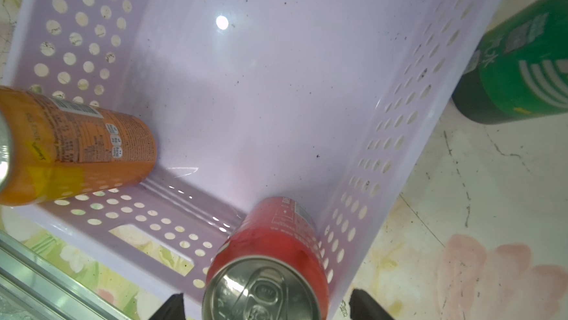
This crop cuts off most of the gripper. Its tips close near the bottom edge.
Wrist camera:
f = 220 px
Tell me the up/down offset of the orange can seen at x=41, y=147 relative to the end effector's line of sight in the wrist image. I need it in cm. Round it. Write numbers in words.
Five centimetres up.

Figure out whether the green can seen at x=521, y=79 lies left or right of the hand.
Right.

In the direction the gripper is pointing, how far off is the green can seen at x=521, y=79 (cm)? Round it. Write numbers in words.
Seven centimetres.

Could you tell me how far to the left or right the orange can seen at x=41, y=147 is from the fingers (cm)? Round it. Write numbers in words.
Twelve centimetres left.

